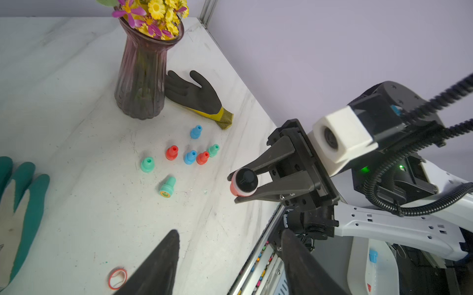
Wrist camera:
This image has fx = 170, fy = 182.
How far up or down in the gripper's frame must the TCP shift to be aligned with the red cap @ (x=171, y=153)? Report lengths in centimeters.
9.8 down
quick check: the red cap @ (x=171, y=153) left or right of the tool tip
left
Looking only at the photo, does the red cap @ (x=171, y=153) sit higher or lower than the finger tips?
Higher.
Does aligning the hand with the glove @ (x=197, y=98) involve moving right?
No.
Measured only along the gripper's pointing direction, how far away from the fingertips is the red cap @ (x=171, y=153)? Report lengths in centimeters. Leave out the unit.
27.0
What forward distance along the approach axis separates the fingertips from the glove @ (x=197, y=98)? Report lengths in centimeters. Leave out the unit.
43.7
